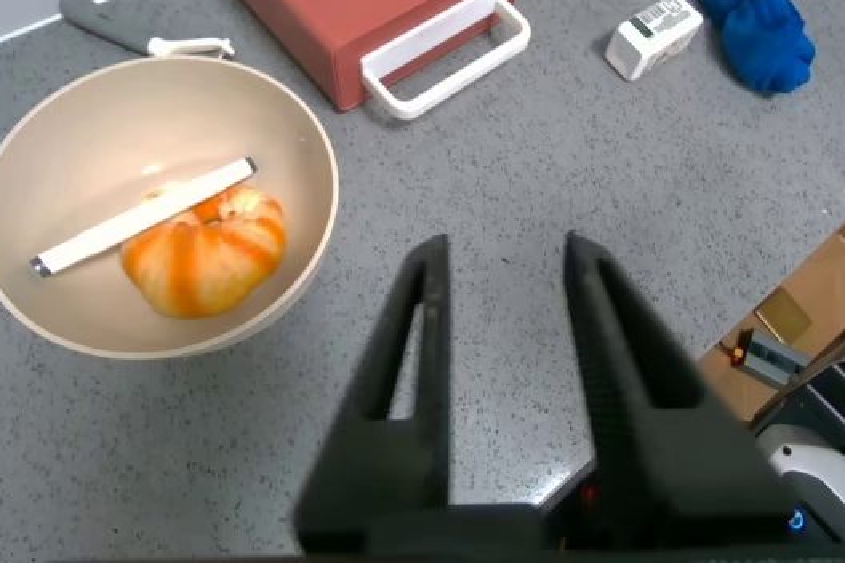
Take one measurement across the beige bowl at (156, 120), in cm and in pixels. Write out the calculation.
Actual span: about 19.1 cm
Opposite edges: (156, 59), (156, 357)
Span in the image = 357 - 59 = 298 px
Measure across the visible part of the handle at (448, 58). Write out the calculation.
Actual span: about 6.0 cm
Opposite edges: (426, 21), (465, 85)
Span in the image = sqrt((465 - 426)^2 + (85 - 21)^2) = 75 px
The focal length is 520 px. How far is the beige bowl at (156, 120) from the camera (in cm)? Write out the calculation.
Distance = focal length * actual span / span in the image = 520 * 19.1 / 298 = 33.3 cm
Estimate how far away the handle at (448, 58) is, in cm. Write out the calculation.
Distance = focal length * actual span / span in the image = 520 * 6.0 / 75 = 41.6 cm
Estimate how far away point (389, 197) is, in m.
0.42
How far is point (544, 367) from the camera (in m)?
0.39
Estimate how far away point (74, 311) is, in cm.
30.7
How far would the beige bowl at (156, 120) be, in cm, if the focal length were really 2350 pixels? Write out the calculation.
Distance = focal length * actual span / span in the image = 2350 * 19.1 / 298 = 150.6 cm
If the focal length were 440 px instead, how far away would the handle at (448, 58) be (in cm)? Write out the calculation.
Distance = focal length * actual span / span in the image = 440 * 6.0 / 75 = 35.2 cm
